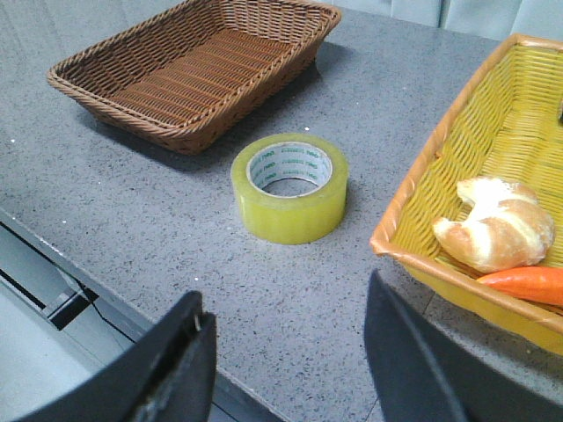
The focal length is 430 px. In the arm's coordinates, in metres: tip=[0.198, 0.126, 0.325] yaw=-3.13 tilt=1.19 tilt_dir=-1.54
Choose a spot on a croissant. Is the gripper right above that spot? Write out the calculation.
Croissant: at (507, 232)
Where the gripper would land: below the picture
Gap right in the picture ~ 0.159 m
Gap up in the picture ~ 0.162 m
Picture right, in the arm's axes = (cos(yaw), sin(yaw)) = (cos(-3.13), sin(-3.13)) = (-1.000, -0.012)
Picture up, in the arm's axes = (-sin(yaw), cos(yaw)) = (0.012, -1.000)
Move = gap right * picture right + gap up * picture up = 0.159 * (-1.000, -0.012) + 0.162 * (0.012, -1.000) = (-0.157, -0.164) m
Target = tip + move = (0.198, 0.126) + (-0.157, -0.164) = (0.041, -0.038) m
Length of the move = sqrt((-0.157)**2 + (-0.164)**2) = 0.227 m
Lined up (within 0.02 m)? 0.227 >= 0.02, so no
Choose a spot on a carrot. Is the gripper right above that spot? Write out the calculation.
Carrot: at (532, 283)
Where the gripper would land: below the picture
Gap right in the picture ~ 0.171 m
Gap up in the picture ~ 0.129 m
Picture right, in the arm's axes = (cos(yaw), sin(yaw)) = (cos(-3.13), sin(-3.13)) = (-1.000, -0.012)
Picture up, in the arm's axes = (-sin(yaw), cos(yaw)) = (0.012, -1.000)
Move = gap right * picture right + gap up * picture up = 0.171 * (-1.000, -0.012) + 0.129 * (0.012, -1.000) = (-0.169, -0.131) m
Target = tip + move = (0.198, 0.126) + (-0.169, -0.131) = (0.029, -0.005) m
Length of the move = sqrt((-0.169)**2 + (-0.131)**2) = 0.214 m
Lined up (within 0.02 m)? 0.214 >= 0.02, so no
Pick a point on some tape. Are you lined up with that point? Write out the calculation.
Tape: at (300, 219)
Where the gripper would land: below the picture
Gap right in the picture ~ 0.005 m
Gap up in the picture ~ 0.208 m
Picture right, in the arm's axes = (cos(yaw), sin(yaw)) = (cos(-3.13), sin(-3.13)) = (-1.000, -0.012)
Picture up, in the arm's axes = (-sin(yaw), cos(yaw)) = (0.012, -1.000)
Move = gap right * picture right + gap up * picture up = 0.005 * (-1.000, -0.012) + 0.208 * (0.012, -1.000) = (-0.003, -0.208) m
Target = tip + move = (0.198, 0.126) + (-0.003, -0.208) = (0.195, -0.082) m
Length of the move = sqrt((-0.003)**2 + (-0.208)**2) = 0.208 m
Lined up (within 0.02 m)? 0.208 >= 0.02, so no
